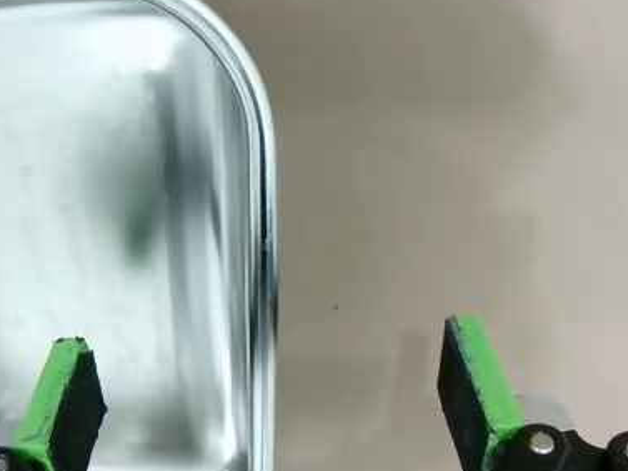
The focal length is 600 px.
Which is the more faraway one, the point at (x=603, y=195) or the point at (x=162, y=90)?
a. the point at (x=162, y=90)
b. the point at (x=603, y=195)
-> b.
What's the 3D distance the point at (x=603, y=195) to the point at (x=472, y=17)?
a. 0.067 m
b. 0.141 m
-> a.
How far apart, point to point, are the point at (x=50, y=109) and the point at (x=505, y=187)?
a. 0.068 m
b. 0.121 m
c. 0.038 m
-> b.
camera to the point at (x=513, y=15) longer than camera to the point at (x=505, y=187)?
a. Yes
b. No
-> b.
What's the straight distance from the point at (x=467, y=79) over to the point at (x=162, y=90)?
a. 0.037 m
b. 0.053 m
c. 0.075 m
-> c.
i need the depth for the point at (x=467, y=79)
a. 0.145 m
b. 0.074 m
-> a.
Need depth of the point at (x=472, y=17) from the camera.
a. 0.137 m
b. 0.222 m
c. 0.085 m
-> a.
